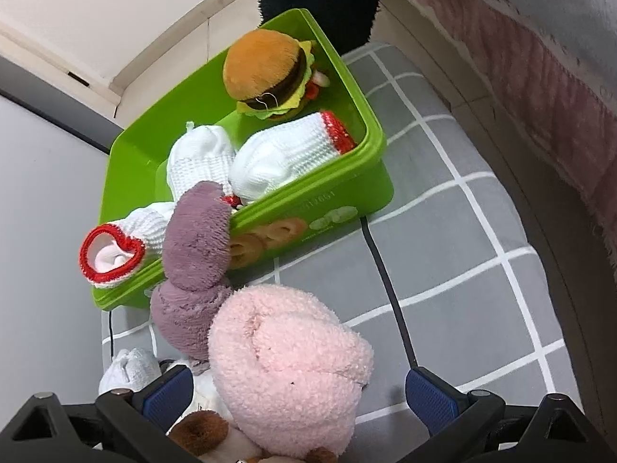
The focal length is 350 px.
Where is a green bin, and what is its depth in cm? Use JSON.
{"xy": [324, 205], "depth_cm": 20.2}
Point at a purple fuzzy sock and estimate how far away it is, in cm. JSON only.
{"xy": [196, 248], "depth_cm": 18.9}
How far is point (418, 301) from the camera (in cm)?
19.1
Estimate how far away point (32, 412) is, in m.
0.067
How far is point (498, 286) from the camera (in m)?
0.168
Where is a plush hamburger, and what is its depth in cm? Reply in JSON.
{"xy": [269, 74], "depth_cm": 22.7}
